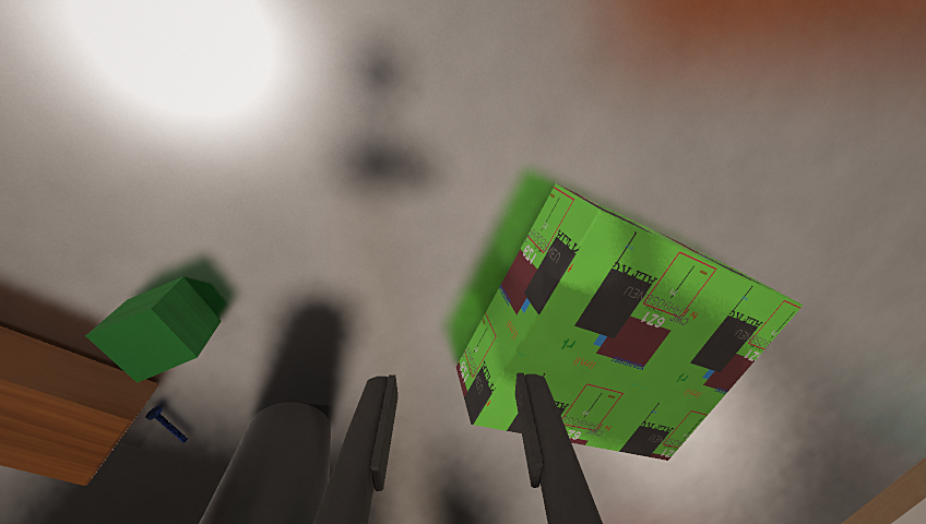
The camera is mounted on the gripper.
Along the direction of approach, how far does the block at pixel (156, 330) lie ahead of the tips? Answer: 0.054 metres
Work out how the tool tip must move in its own frame to touch the block at pixel (61, 408). Answer: left 0.171 metres, down 0.060 metres, forward 0.045 metres
I want to know how far the box at pixel (617, 331) is from the camera. Answer: 0.182 metres
